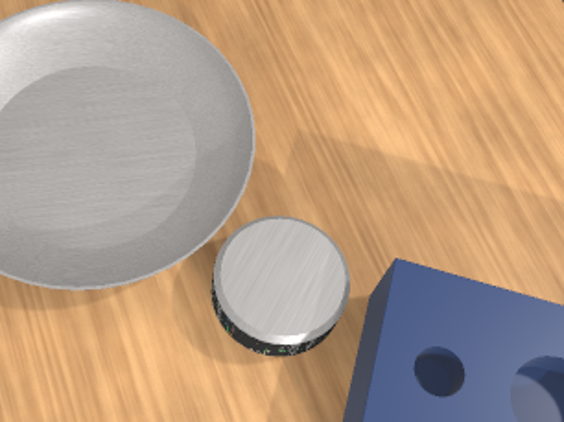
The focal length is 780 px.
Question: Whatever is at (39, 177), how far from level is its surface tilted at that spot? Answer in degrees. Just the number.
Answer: 0

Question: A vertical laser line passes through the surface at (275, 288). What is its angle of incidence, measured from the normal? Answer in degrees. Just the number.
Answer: 0

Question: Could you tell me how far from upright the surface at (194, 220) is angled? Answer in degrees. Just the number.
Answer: 60

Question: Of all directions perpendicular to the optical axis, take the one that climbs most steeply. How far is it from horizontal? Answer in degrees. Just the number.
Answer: 27

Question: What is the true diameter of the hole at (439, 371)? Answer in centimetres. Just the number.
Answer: 2.8

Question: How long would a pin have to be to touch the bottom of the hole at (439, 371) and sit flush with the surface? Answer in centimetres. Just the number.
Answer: 2.4

